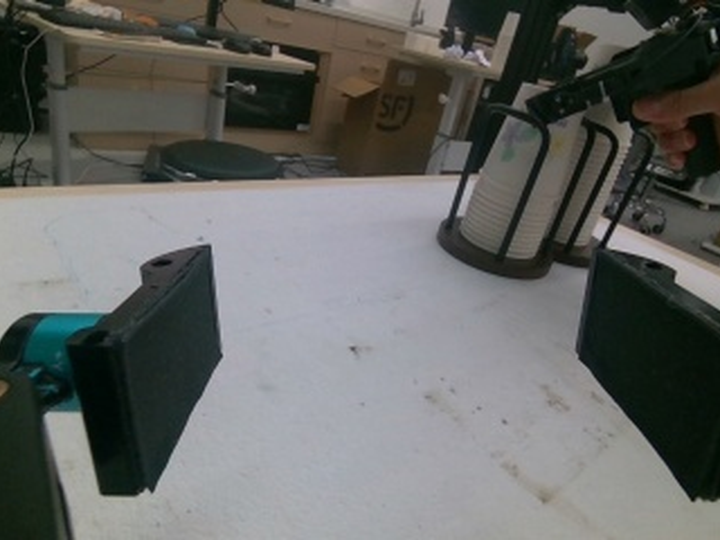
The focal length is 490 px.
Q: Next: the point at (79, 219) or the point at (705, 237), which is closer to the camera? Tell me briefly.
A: The point at (79, 219), by the look of it.
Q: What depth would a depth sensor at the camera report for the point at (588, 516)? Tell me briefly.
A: 0.209 m from the camera.
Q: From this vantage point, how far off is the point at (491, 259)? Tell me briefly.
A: Somewhere near 0.418 m.
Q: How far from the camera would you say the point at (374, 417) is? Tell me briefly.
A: 0.235 m.
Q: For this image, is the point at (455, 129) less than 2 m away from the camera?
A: no
